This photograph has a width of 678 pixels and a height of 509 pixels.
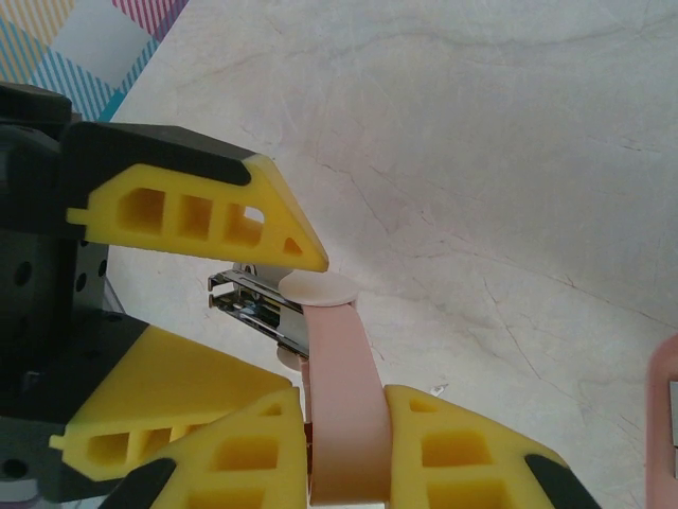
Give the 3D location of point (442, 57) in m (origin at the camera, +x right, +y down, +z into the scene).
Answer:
(0.077, -0.142, 0.296)

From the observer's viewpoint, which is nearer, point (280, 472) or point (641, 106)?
point (280, 472)

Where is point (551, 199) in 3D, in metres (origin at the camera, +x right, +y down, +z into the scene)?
(0.123, -0.032, 0.234)

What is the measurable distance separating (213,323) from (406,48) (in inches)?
10.44

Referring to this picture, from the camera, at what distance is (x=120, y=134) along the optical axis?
0.288ft

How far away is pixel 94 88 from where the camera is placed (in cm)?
55.2

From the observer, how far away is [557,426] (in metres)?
0.204

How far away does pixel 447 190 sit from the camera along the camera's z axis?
268 mm

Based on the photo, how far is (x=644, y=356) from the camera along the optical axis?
7.65 inches

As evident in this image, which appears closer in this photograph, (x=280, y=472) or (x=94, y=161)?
(x=280, y=472)

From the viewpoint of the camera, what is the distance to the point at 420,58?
30.6 centimetres

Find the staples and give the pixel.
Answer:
(676, 414)

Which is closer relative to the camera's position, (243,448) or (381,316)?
(243,448)

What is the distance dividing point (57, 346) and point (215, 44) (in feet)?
1.359

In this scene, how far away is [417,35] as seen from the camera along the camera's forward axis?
0.313 metres

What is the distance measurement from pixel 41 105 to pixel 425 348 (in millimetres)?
214

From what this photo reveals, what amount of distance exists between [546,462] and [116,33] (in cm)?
65.1

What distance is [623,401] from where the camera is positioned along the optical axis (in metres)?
0.194
